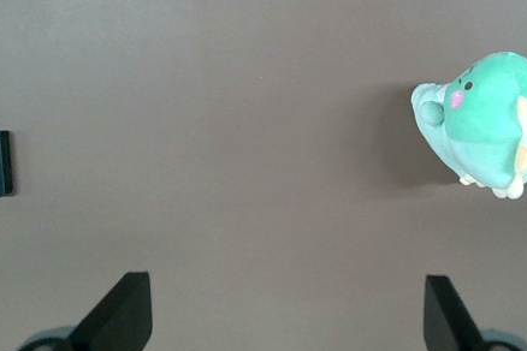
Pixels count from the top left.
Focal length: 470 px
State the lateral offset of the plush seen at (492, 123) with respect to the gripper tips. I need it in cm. right by 15.9
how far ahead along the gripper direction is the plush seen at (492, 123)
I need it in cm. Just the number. 24.0
